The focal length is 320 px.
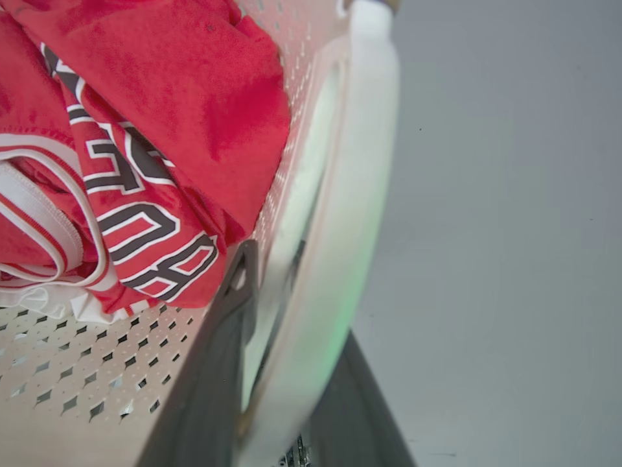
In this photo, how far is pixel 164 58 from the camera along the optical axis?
0.460ft

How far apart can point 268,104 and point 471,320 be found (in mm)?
338

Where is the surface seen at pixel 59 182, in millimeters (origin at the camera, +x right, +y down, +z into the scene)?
(-127, -26, 144)

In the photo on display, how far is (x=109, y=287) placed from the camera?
16.0cm

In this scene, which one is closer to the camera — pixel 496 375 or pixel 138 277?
pixel 138 277

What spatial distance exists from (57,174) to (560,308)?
51.9 centimetres

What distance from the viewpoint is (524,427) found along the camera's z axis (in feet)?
1.248

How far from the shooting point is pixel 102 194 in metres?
0.138

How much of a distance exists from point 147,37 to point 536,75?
43.0 centimetres

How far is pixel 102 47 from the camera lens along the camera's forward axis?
0.426 ft

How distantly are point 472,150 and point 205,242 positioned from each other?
362mm

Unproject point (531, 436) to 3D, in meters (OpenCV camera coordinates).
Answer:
(0.249, 0.230, 0.383)

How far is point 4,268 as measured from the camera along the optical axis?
143 mm

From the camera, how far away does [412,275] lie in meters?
0.391

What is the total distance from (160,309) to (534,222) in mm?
439

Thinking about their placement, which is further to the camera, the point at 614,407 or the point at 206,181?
the point at 614,407

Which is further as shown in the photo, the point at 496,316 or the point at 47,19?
the point at 496,316

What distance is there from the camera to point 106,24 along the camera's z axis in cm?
13.1

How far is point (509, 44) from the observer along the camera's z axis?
1.257 feet

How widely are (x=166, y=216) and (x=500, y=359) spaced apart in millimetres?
394

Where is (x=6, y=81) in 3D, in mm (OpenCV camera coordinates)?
(-149, -75, 134)
